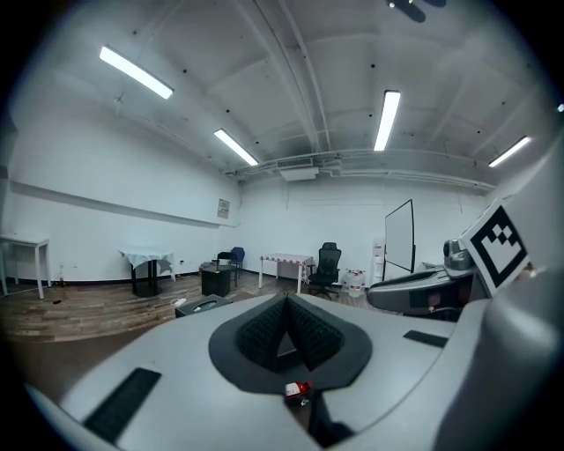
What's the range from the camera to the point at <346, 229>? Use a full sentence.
The point at <346, 229> has a depth from the camera of 343.9 centimetres.

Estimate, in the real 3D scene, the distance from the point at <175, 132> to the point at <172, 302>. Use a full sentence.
Taking depth into account, the point at <175, 132> and the point at <172, 302> are 359.3 centimetres apart.

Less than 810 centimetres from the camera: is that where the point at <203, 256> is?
yes

